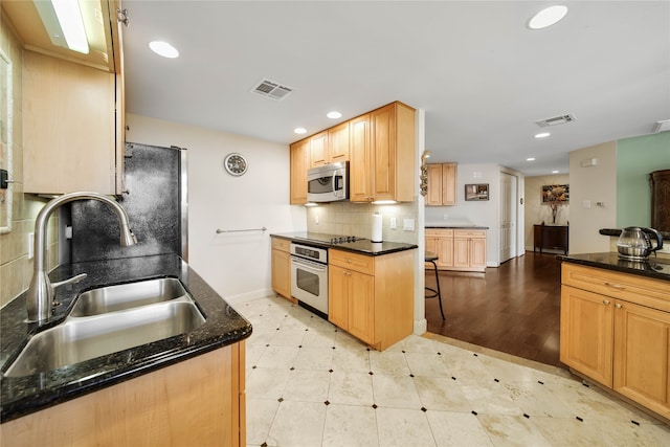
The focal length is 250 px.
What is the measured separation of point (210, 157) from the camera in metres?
3.16

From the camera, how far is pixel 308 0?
1271 millimetres

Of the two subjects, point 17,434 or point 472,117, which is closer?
point 17,434

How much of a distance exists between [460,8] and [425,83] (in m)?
0.76

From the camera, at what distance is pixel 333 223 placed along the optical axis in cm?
362

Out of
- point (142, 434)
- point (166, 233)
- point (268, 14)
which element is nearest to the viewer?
point (142, 434)

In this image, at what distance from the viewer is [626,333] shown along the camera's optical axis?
5.22 feet

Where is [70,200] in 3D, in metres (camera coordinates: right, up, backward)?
(-0.85, 0.07, -0.82)

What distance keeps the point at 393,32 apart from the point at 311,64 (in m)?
0.60

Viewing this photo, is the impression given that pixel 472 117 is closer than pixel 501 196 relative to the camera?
Yes

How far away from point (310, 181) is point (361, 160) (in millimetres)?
878

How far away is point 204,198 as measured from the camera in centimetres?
311

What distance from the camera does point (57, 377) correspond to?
0.57 m

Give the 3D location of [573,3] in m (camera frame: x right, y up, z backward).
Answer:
(1.20, 1.11, -1.28)

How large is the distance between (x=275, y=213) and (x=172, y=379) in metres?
3.15

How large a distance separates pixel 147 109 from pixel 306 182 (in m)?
1.87

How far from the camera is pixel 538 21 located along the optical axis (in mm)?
1396

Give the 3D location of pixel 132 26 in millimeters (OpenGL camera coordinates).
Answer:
(-1149, 1116, -1439)

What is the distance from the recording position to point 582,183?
4227 millimetres

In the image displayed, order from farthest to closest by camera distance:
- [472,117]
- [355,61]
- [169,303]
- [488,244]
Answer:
[488,244], [472,117], [355,61], [169,303]

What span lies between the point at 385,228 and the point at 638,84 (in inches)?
93.7

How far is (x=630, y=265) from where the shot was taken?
1.64m

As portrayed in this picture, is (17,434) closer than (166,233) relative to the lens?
Yes
